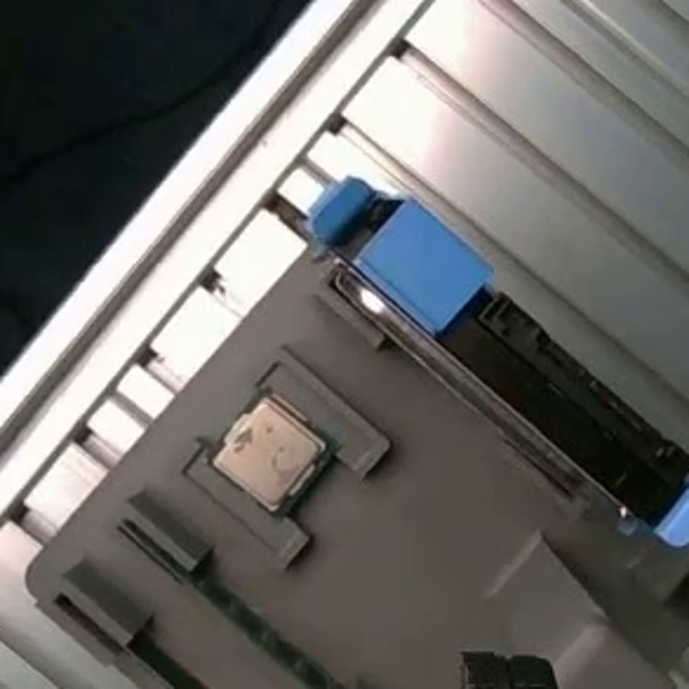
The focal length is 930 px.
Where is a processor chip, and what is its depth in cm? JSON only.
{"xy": [273, 455], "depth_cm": 35.1}
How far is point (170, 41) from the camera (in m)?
1.184
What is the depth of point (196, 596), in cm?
36.1
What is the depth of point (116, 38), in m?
1.181
